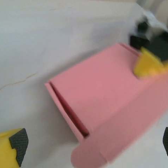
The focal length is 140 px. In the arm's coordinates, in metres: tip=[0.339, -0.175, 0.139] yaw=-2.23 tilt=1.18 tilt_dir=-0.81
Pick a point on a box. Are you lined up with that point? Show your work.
Box: pixel (103, 101)
Spot straight below the gripper: (72, 158)
Error right in the image: about 0.033 m
Error up in the image: about 0.070 m
Image right, in the arm's axes = (cos(yaw), sin(yaw)) = (cos(-2.23), sin(-2.23)) = (-0.612, -0.790)
Image up, in the arm's axes = (-sin(yaw), cos(yaw)) = (0.790, -0.612)
Move = error right * image right + error up * image up = 0.033 * (-0.612, -0.790) + 0.070 * (0.790, -0.612) = (0.035, -0.069) m
New position = tip + move = (0.339, -0.175) + (0.035, -0.069) = (0.374, -0.244) m
Distance to move = sqrt(0.035^2 + (-0.069)^2) = 0.077 m
Lined up (within 0.02 m)? 0.077 >= 0.02, so no
